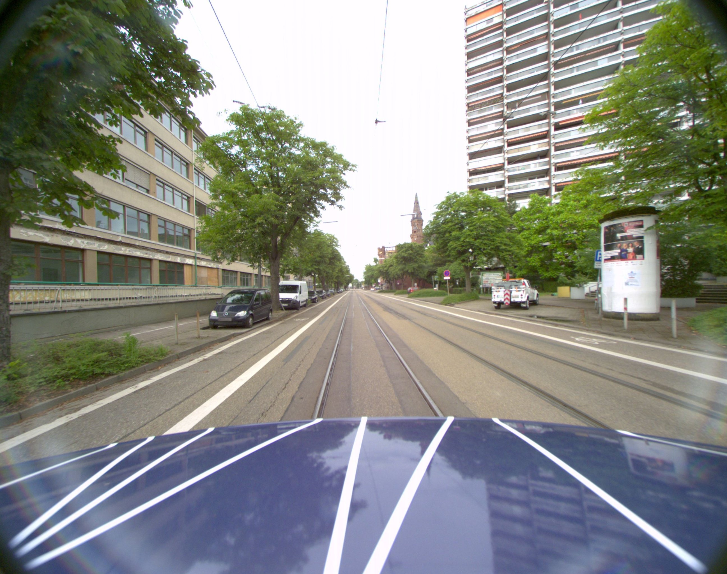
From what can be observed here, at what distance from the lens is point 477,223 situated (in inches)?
821

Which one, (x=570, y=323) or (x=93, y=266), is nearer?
(x=570, y=323)

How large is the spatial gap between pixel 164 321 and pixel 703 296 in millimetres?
29250

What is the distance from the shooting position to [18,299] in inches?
554

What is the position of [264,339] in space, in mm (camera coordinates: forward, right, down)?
(9053, -3544, 1761)

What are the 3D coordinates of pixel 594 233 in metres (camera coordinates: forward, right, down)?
(13.72, 12.34, -3.06)

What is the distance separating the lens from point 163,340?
346 inches

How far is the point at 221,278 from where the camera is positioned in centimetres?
3559

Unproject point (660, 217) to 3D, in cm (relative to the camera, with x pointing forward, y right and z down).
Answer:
(890, 1032, -252)

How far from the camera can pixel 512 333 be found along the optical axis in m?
8.78

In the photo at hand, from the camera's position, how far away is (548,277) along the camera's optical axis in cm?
2892

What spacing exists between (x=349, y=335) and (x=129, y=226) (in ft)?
88.5

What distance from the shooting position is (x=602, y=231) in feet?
33.6

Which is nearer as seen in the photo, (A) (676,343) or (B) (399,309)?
(A) (676,343)

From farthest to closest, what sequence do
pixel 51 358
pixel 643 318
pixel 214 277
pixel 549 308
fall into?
pixel 214 277 > pixel 549 308 > pixel 643 318 > pixel 51 358

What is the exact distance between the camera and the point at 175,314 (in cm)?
1337

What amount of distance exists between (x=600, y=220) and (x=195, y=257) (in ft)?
116

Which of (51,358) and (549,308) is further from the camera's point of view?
(549,308)

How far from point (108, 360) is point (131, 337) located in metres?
5.07

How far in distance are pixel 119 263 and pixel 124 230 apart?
16.1 feet

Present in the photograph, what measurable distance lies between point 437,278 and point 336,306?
1138 inches

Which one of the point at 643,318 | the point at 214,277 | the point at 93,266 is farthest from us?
the point at 214,277

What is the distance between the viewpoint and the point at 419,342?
7.64m
